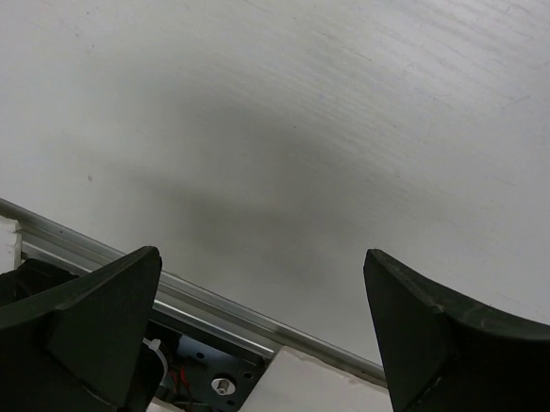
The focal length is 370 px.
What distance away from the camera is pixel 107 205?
242 mm

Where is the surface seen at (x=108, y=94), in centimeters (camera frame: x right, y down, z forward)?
(-9.3, -6.3, 20.8)

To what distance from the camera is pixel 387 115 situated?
0.623 feet

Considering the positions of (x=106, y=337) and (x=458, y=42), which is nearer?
(x=106, y=337)

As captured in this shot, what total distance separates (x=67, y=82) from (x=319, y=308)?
0.685 ft

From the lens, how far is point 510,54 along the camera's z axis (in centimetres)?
17.0

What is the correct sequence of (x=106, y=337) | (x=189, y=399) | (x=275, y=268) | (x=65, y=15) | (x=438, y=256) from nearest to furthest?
(x=106, y=337) < (x=65, y=15) < (x=438, y=256) < (x=275, y=268) < (x=189, y=399)

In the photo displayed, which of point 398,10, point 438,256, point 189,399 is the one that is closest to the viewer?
point 398,10

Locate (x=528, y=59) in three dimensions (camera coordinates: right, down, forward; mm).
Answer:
(116, -67, 170)

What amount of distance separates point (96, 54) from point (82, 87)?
0.02 metres

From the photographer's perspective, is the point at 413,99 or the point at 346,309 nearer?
the point at 413,99

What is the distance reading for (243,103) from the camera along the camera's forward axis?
0.20m

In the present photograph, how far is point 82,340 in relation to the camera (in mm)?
91

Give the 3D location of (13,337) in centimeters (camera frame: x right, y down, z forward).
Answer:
(-4.8, 2.4, 6.7)

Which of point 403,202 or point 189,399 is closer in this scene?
point 403,202

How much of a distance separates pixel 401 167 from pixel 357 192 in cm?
2.8

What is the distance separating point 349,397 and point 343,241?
138 mm

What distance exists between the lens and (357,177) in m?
0.21

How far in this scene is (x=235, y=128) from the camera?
205 mm

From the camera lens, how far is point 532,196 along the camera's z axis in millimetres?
197

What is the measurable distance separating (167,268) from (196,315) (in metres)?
0.05

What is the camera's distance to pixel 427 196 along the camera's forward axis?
206 millimetres

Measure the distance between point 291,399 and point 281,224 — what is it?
157 mm
